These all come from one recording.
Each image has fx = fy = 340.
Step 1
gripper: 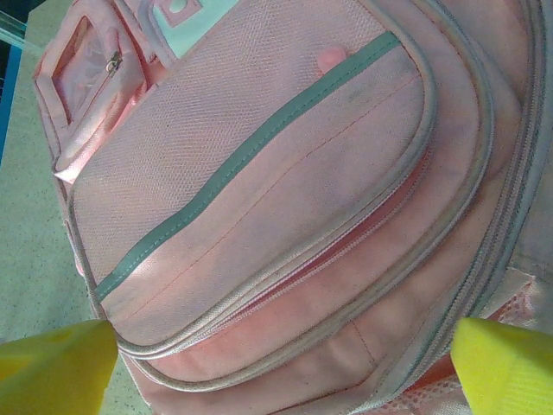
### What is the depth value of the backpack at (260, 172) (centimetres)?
16.6 centimetres

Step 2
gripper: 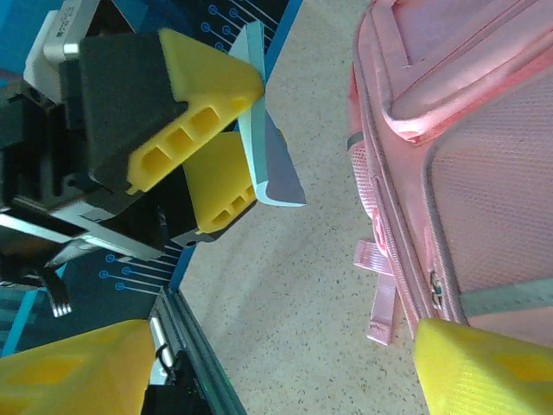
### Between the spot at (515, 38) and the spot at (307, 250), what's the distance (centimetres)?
28.6 centimetres

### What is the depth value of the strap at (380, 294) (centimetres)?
30.3 centimetres

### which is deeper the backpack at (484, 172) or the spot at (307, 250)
The spot at (307, 250)

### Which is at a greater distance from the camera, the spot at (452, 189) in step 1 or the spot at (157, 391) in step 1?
The spot at (157, 391) in step 1

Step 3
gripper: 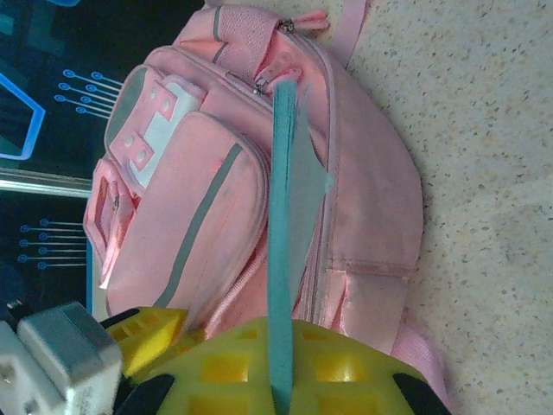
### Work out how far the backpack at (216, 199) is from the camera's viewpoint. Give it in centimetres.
24.3 centimetres

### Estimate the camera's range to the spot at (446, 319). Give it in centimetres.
20.5 centimetres

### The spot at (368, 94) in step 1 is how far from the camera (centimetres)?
15.2 centimetres

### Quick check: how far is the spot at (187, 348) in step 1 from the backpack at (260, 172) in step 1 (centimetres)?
10.9 centimetres

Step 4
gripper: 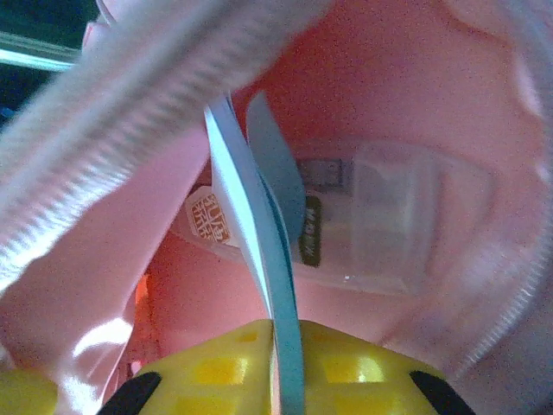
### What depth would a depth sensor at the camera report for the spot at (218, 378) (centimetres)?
7.2 centimetres

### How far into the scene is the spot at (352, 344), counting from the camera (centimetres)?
7.4 centimetres

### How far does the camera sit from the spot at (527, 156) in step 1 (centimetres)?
14.2 centimetres

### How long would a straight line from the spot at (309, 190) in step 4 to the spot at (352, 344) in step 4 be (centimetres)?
5.4 centimetres

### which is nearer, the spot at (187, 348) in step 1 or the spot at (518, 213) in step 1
The spot at (518, 213) in step 1

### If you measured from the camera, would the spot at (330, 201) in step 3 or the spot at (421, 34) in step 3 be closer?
The spot at (330, 201) in step 3

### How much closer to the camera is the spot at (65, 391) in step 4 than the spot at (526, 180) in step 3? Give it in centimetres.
8.8 centimetres

